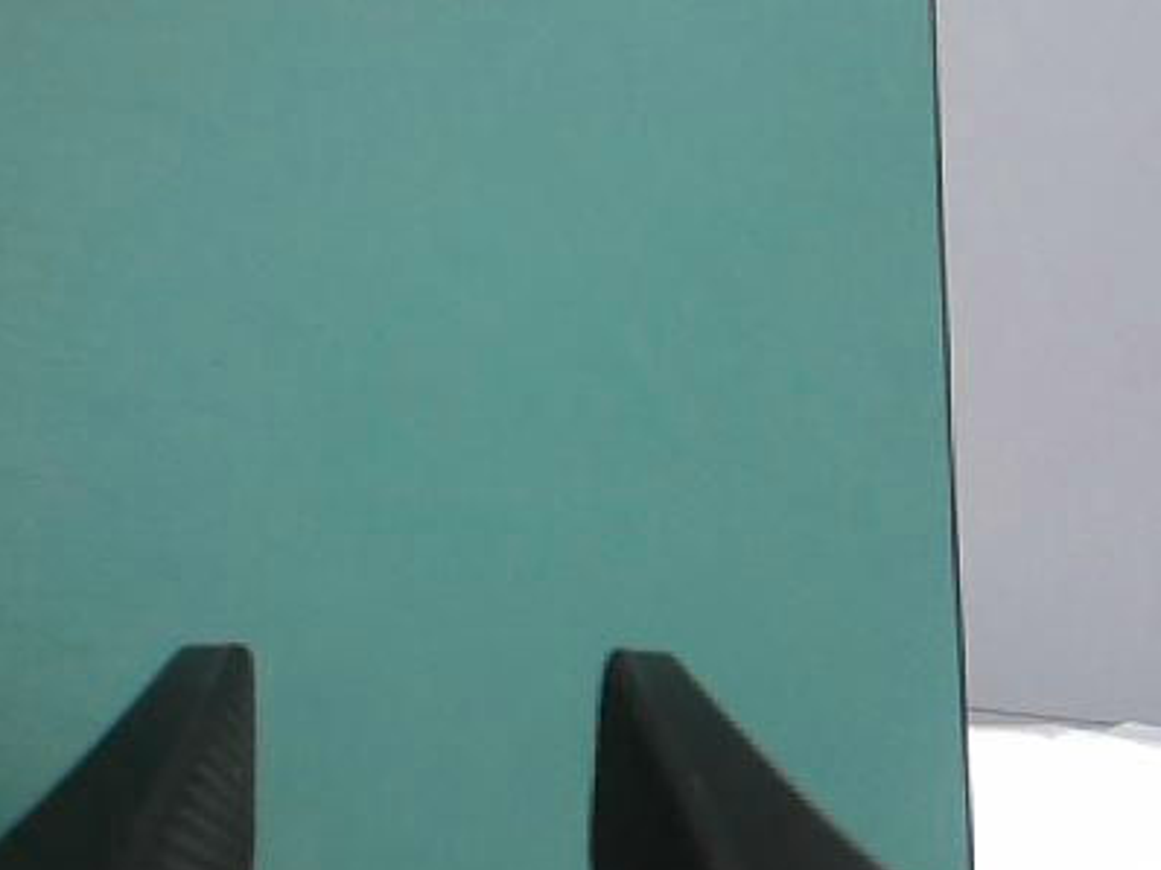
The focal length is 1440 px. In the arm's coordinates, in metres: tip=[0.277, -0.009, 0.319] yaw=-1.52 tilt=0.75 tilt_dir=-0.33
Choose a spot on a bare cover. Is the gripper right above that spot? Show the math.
Bare cover: pixel (214, 179)
Spot straight below the gripper: (62, 813)
Gap right in the image ≈ 0.024 m
Gap up in the image ≈ 0.166 m
Image right, in the arm's axes = (cos(yaw), sin(yaw)) = (cos(-1.52), sin(-1.52)) = (0.051, -0.999)
Image up, in the arm's axes = (-sin(yaw), cos(yaw)) = (0.999, 0.051)
Move = gap right × image right + gap up × image up = 0.024 × (0.051, -0.999) + 0.166 × (0.999, 0.051) = (0.167, -0.016) m
Goal = tip + move = (0.277, -0.009) + (0.167, -0.016) = (0.444, -0.025) m
Distance to move = √(0.167² + (-0.016)²) = 0.168 m
Lined up (within 0.02 m)? 0.168 ≥ 0.02, so no
